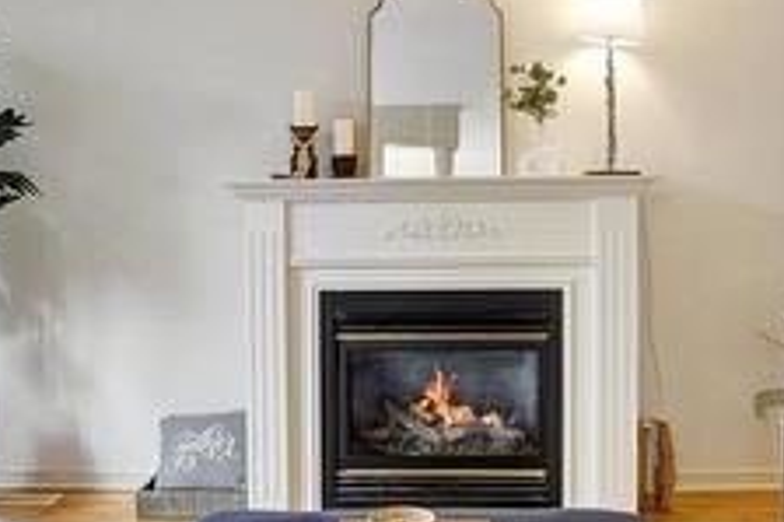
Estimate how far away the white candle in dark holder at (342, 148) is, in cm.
327.7
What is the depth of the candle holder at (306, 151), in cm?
325.0
